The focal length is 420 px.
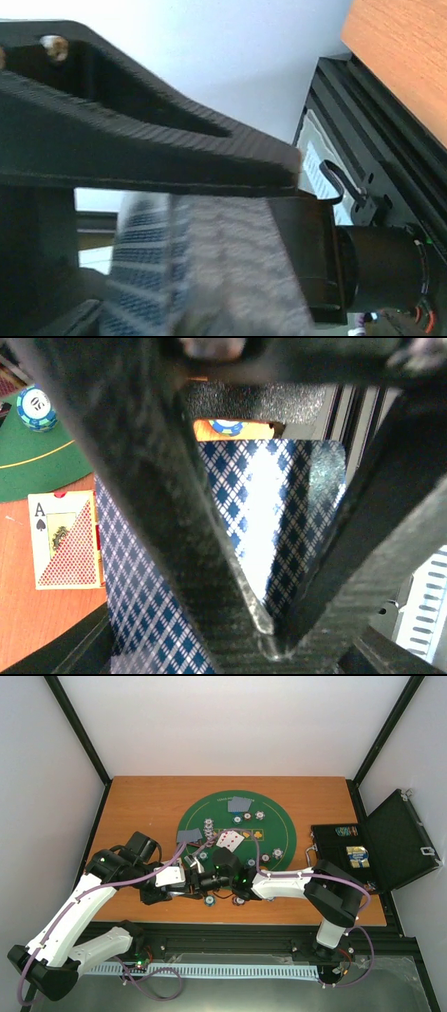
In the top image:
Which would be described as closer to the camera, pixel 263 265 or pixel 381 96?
pixel 263 265

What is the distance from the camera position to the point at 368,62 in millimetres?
393

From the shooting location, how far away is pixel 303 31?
0.49m

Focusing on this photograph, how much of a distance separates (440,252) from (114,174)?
0.872ft

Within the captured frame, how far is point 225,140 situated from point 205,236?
0.03 m

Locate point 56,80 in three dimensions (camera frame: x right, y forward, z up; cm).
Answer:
(-4.0, 10.2, 2.1)

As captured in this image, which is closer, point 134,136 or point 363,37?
point 134,136

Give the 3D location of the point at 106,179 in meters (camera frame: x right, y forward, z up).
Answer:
(-0.020, 0.073, -0.002)

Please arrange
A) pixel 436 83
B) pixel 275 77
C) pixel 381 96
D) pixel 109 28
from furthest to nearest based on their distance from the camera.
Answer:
pixel 275 77 > pixel 109 28 > pixel 381 96 > pixel 436 83

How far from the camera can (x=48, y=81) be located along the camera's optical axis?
0.10m

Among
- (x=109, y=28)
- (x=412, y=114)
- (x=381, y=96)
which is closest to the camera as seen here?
(x=412, y=114)

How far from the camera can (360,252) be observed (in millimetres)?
272

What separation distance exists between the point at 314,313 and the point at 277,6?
35.3 cm

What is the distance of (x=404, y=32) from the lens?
34.0 centimetres

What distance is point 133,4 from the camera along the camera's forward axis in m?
0.46

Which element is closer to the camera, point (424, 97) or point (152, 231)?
point (152, 231)

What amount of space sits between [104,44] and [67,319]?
7.2cm

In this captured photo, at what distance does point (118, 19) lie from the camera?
464 mm

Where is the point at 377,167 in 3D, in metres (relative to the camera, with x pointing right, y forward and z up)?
(0.136, 0.361, 0.000)

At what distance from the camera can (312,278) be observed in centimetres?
23.9

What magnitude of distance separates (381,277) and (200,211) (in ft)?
0.77

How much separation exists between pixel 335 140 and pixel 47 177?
0.42 m

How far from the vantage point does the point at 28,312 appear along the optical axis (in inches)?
4.78
